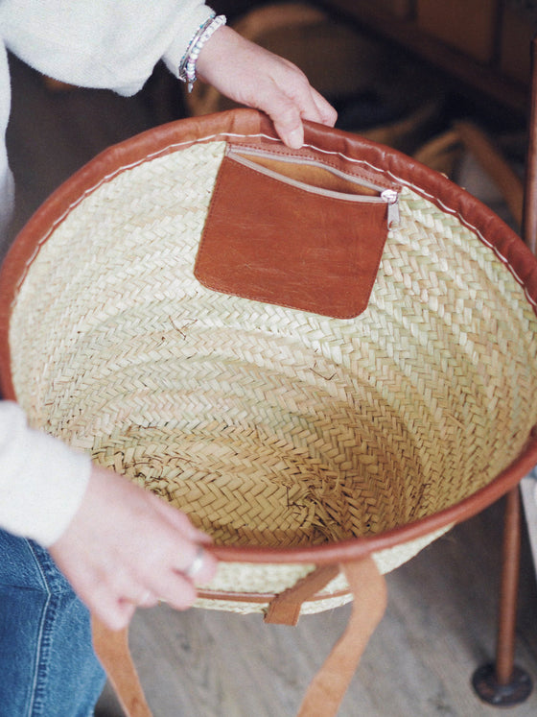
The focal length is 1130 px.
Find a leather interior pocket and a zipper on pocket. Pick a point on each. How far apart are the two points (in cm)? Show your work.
Leather interior pocket: pixel (293, 234), depth ≈ 97.3 cm
Zipper on pocket: pixel (315, 189), depth ≈ 95.5 cm
Gap across the image ≈ 4.0 cm
Depth gap = 97.3 - 95.5 = 1.8 cm
Straight-line distance = √(gap across the image² + depth gap²) = √(4.0² + 1.8²) = 4.4 cm
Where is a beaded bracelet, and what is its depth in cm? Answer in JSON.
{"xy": [197, 49], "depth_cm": 92.7}
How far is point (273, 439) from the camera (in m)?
1.087
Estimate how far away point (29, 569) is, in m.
0.856
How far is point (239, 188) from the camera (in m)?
0.962
